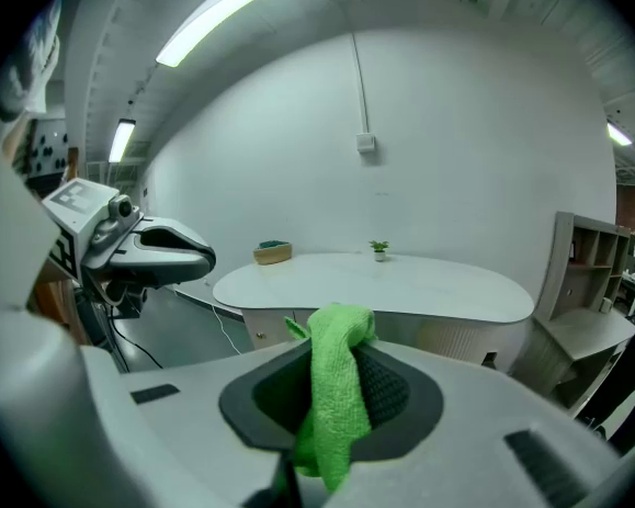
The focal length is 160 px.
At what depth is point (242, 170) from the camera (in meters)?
1.11

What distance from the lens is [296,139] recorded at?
888mm

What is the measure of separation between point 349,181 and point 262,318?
0.76 m

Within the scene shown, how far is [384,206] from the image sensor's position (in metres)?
0.79

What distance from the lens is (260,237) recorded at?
3.876 feet

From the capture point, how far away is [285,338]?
0.52 meters

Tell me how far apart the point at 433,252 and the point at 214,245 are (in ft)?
5.70

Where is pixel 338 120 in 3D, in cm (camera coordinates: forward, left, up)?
(76.3, -10.0, 73.3)

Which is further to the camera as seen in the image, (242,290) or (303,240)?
(303,240)

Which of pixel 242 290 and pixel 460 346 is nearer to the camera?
pixel 460 346

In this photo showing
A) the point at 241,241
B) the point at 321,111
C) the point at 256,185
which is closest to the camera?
the point at 321,111

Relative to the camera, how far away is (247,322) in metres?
0.56

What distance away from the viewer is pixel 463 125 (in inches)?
20.05

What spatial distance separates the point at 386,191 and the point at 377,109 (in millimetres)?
448

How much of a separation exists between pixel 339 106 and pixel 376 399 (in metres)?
1.11

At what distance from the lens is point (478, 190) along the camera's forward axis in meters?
0.56

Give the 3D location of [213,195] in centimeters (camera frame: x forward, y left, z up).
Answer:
(131.1, 92.1, 51.1)

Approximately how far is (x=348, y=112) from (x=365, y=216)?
587mm

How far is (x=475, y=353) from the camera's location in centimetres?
31.5

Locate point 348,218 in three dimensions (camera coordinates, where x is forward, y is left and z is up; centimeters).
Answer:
(88.5, -16.6, 19.3)

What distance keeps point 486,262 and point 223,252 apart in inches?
75.51

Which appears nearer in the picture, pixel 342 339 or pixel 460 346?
pixel 342 339

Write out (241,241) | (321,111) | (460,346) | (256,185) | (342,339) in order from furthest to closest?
1. (241,241)
2. (256,185)
3. (321,111)
4. (460,346)
5. (342,339)
